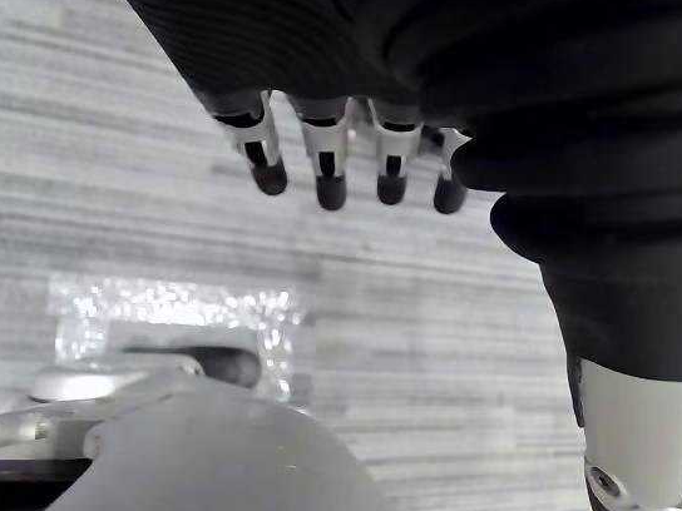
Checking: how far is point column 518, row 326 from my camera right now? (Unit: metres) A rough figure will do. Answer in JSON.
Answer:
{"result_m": 0.67}
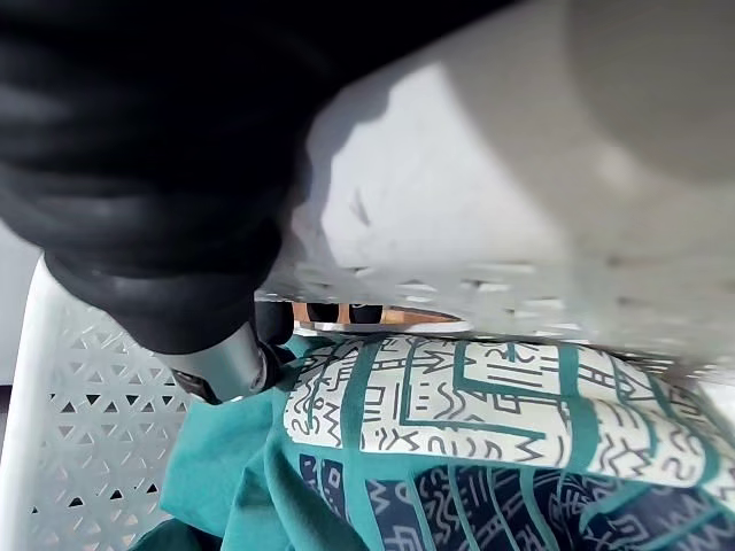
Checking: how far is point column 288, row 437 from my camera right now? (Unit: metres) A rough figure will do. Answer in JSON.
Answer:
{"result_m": 0.11}
